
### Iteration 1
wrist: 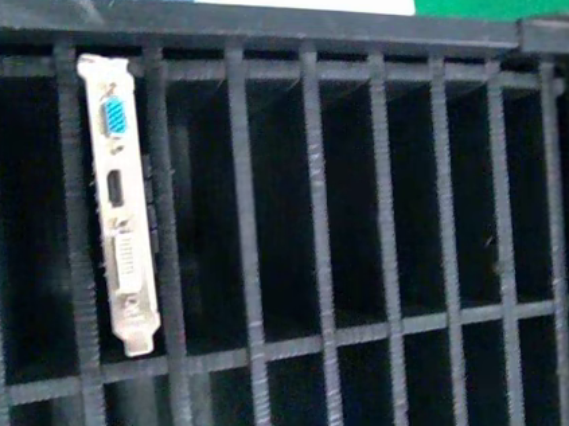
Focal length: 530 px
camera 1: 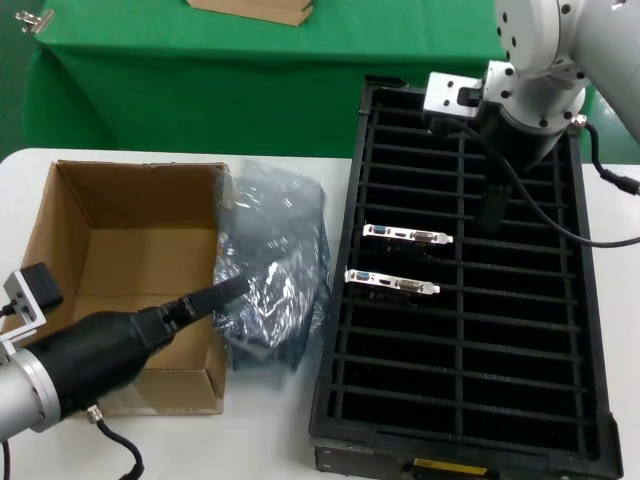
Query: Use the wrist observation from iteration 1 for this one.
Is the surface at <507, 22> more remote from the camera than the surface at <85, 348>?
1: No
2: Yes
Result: 2
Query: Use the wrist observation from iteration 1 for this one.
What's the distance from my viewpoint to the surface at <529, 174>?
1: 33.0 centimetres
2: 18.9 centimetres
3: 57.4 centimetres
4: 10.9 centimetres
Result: 1

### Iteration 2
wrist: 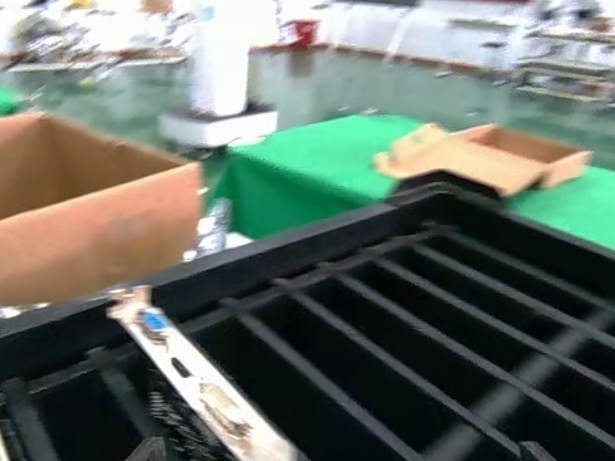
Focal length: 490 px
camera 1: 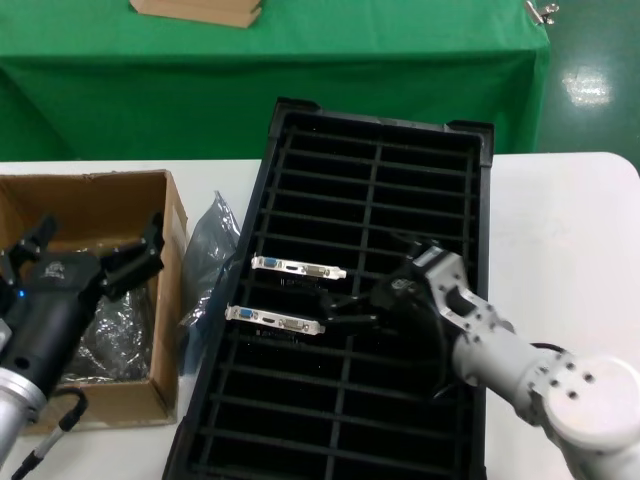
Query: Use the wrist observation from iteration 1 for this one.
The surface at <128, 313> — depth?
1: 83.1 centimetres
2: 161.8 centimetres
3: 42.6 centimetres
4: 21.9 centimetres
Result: 4
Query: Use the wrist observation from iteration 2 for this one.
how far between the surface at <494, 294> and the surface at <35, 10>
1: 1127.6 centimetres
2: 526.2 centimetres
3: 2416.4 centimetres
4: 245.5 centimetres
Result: 2
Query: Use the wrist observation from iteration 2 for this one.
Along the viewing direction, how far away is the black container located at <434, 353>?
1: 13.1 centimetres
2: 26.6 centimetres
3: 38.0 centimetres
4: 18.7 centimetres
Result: 2
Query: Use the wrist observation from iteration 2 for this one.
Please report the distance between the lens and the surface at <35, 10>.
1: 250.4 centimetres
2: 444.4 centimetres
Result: 2
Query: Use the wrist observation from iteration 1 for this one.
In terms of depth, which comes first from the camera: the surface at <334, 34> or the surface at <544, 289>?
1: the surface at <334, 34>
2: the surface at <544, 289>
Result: 1
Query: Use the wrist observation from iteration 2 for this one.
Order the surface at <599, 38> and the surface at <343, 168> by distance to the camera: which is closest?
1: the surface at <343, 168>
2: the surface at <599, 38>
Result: 1
